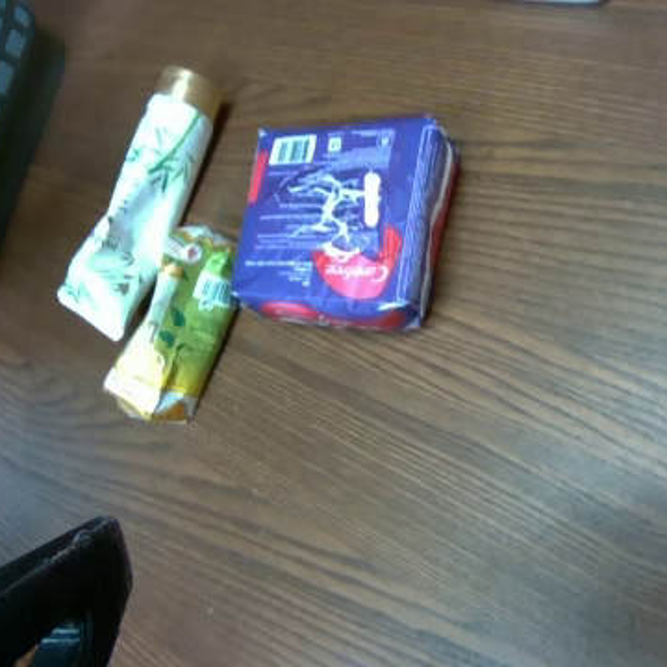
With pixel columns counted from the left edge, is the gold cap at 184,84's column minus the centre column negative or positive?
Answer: Negative
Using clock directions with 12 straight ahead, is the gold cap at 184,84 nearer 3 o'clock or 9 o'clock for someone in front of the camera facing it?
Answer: 3 o'clock
